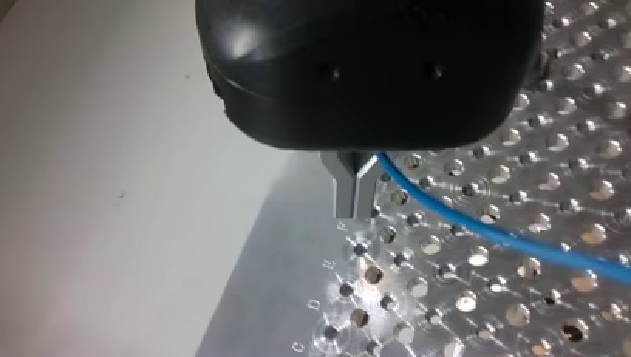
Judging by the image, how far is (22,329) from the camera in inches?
10.65

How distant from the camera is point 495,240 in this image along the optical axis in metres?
0.199

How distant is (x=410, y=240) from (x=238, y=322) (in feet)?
0.297

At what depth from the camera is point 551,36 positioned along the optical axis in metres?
0.238

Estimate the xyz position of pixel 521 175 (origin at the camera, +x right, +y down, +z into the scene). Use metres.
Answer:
(0.092, -0.001, 0.210)

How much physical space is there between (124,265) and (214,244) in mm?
58

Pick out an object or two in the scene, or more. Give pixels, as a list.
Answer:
- blue cable (478, 227)

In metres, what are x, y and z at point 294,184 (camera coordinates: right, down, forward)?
(-0.011, 0.003, 0.251)

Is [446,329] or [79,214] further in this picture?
[79,214]

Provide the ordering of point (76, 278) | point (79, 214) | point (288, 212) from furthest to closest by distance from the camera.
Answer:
point (79, 214) → point (76, 278) → point (288, 212)

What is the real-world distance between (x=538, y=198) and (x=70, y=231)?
0.877 ft

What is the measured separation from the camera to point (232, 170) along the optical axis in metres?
0.272

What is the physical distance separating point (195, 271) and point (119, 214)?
0.243 ft

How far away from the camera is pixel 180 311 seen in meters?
0.238

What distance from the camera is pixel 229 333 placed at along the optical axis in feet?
0.731

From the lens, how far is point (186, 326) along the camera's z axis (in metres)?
0.233

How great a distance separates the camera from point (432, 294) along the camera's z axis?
199 millimetres

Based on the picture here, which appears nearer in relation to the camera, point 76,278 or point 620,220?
point 620,220
